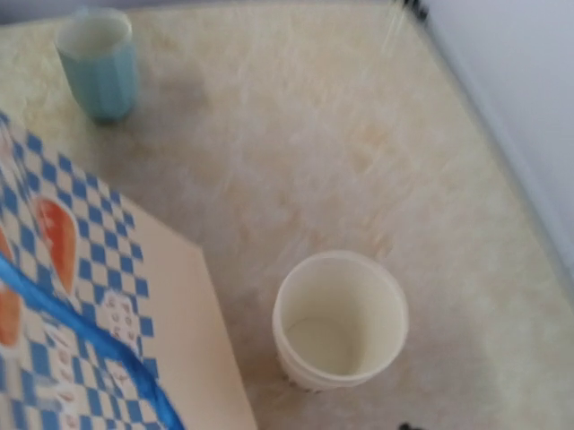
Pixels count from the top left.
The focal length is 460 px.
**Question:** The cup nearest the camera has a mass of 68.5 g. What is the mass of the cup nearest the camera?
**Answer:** 68.5 g

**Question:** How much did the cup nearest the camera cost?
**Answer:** The photo doesn't show what that cup cost.

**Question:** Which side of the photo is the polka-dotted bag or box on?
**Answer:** The left, but it's checkered, not polka-dotted.

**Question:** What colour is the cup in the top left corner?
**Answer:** Light blue

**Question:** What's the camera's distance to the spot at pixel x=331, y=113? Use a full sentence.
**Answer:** Relative to the camera, the spot at pixel x=331, y=113 sits at a depth of 56.4 cm.

